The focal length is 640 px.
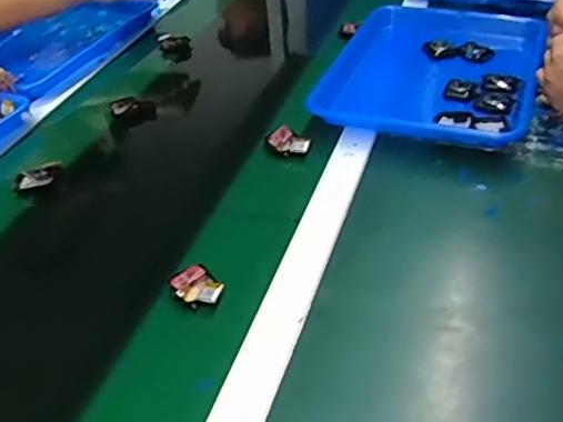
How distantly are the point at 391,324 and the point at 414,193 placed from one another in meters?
0.17

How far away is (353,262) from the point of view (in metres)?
0.59

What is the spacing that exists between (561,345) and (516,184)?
0.22 meters

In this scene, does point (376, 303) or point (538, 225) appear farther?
point (538, 225)

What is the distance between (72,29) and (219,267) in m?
0.65

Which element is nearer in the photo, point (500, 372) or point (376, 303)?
point (500, 372)

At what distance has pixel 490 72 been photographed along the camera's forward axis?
0.81m

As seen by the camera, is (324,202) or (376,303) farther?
(324,202)

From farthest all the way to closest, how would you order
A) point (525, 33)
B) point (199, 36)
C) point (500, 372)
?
1. point (199, 36)
2. point (525, 33)
3. point (500, 372)

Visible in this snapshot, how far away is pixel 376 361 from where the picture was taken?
50.3cm

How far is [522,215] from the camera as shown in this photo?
0.62 meters

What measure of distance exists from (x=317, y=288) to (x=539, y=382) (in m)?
0.20

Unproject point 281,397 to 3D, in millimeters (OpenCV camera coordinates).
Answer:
(0, 138, 471)

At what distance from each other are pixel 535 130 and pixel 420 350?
0.35 metres

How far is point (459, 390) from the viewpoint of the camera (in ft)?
1.54

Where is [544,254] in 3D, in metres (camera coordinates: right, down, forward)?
(0.241, 0.040, 0.576)

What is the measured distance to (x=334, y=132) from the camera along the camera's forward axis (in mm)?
743

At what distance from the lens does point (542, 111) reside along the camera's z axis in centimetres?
74.9

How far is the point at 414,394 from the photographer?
471 mm

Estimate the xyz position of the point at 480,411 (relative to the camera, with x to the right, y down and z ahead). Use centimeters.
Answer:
(14.4, 14.5, 45.7)

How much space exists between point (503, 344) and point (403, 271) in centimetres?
10.9

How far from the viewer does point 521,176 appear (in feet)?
2.23

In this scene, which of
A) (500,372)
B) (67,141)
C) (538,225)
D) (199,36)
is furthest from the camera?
(199,36)
